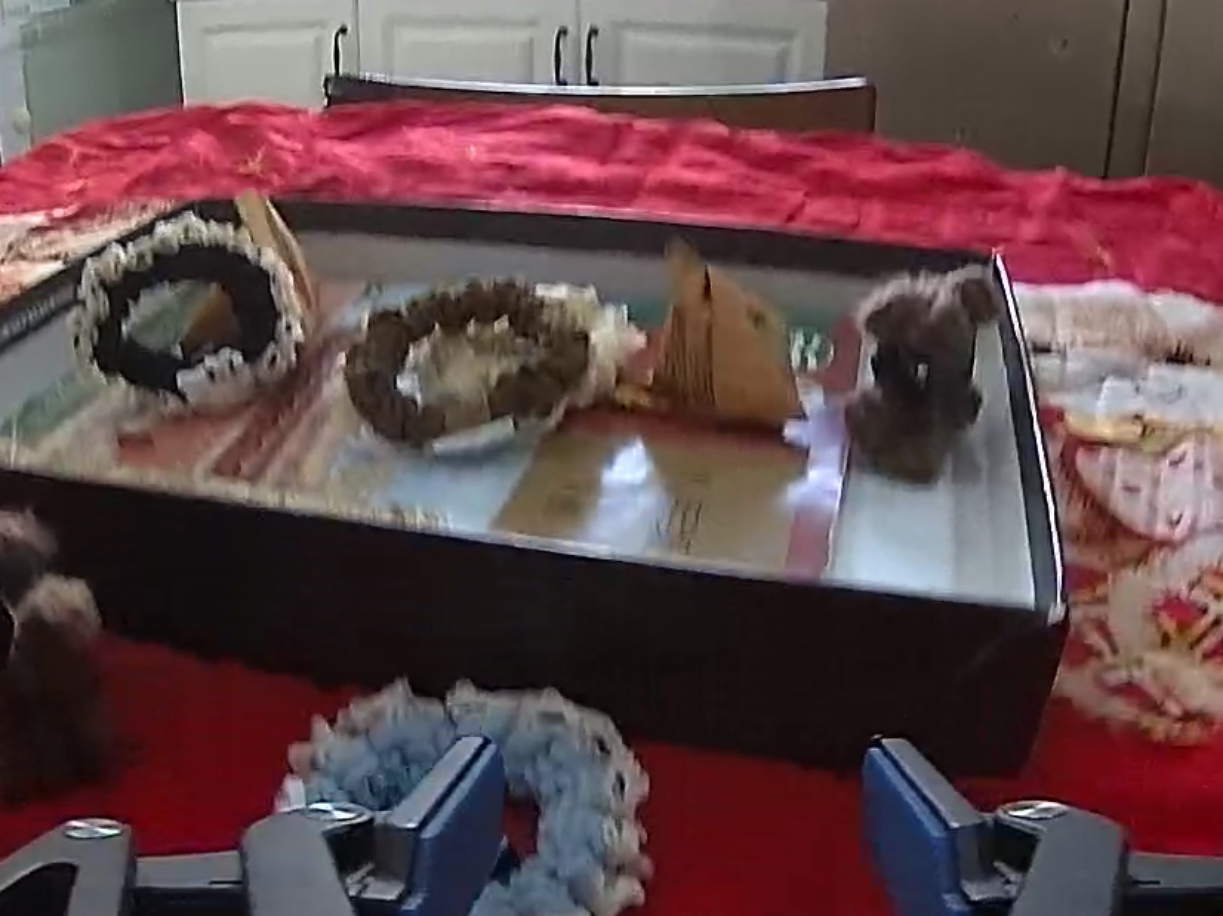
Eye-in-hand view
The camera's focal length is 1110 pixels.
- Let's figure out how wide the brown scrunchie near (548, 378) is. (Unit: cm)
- Probably around 6.8 cm.
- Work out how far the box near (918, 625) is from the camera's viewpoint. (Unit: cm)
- The box near (918, 625) sits about 18.9 cm away.
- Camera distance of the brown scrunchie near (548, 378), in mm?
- I'd estimate 298 mm.
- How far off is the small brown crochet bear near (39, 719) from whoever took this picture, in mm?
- Roughly 184 mm.
